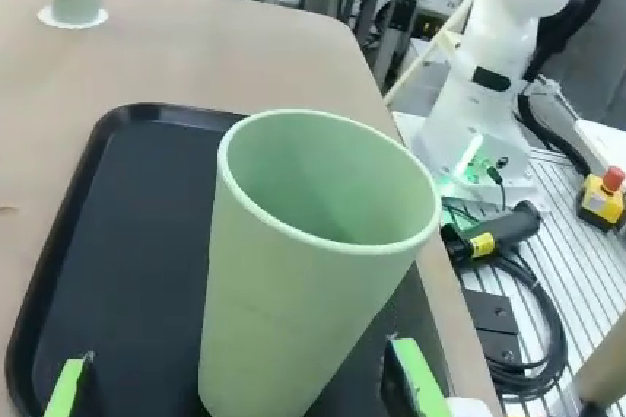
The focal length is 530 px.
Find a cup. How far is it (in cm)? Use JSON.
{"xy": [308, 264], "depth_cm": 16.4}
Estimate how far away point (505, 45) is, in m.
0.648
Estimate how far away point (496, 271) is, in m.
0.636
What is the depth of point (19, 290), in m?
0.310
